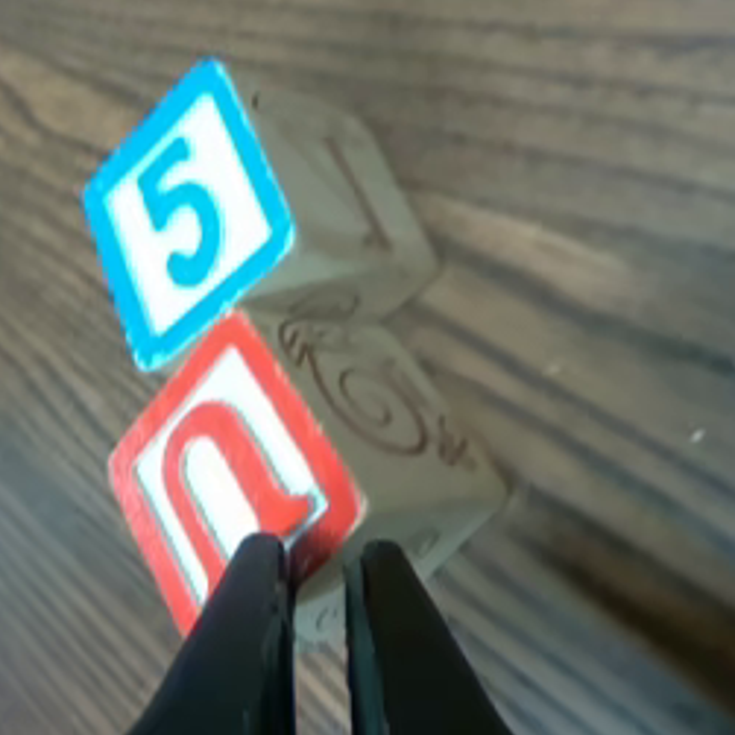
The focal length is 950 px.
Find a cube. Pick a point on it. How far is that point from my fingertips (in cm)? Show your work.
Where the fingertips would meet: pixel (344, 586), depth ≈ 9.5 cm
Cube: pixel (300, 443), depth ≈ 10.1 cm
Forward = object depth − fingertip depth = 10.1 − 9.5 = 0.6 cm
Right of the fingertips ≈ -0.5 cm
Down from the fingertips ≈ -1.3 cm
Straight-line distance = √(forward² + right² + down²) = √(0.6² + (-0.5)² + (-1.3)²) = 1.5 cm
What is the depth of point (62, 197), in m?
0.18
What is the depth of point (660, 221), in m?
0.11
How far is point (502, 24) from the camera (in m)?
0.13
